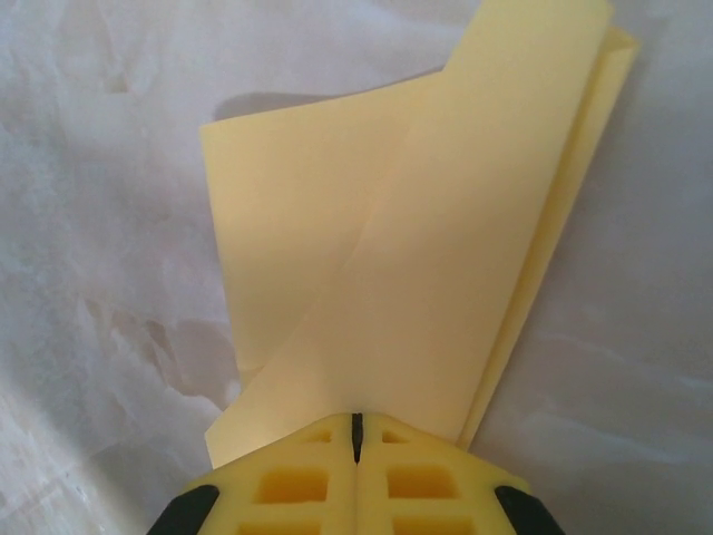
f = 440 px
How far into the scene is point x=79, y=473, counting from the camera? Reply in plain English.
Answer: From the lens, point x=79, y=473 is about 189 mm away.
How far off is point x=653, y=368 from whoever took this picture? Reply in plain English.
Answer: Point x=653, y=368 lies at roughly 61 mm from the camera.
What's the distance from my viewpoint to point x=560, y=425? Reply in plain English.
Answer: Point x=560, y=425 has a depth from the camera of 71 mm.
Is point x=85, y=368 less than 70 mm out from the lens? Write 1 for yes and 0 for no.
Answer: 0
